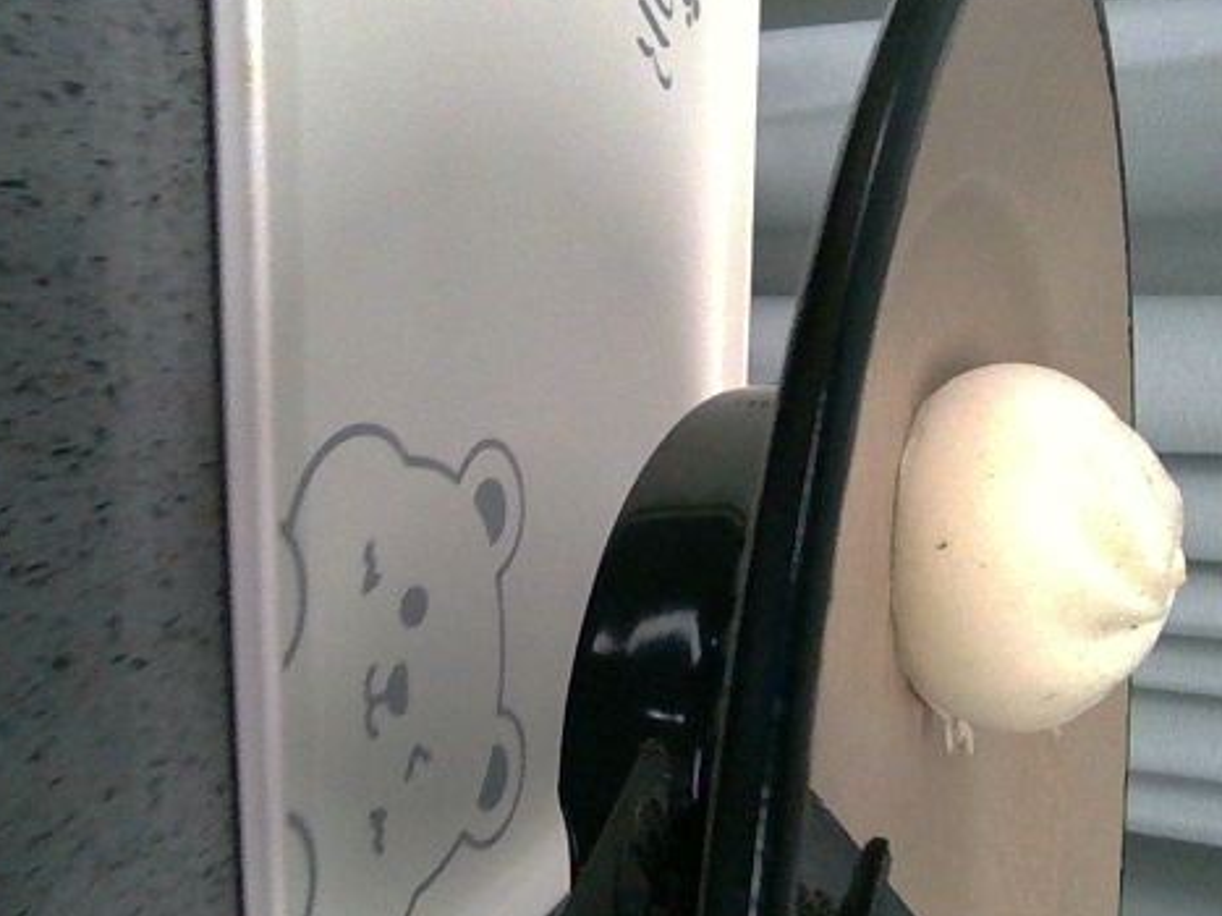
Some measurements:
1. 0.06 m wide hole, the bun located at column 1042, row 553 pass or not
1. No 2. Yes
2. Yes
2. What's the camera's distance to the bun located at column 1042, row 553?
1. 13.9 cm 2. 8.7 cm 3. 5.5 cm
1. 13.9 cm
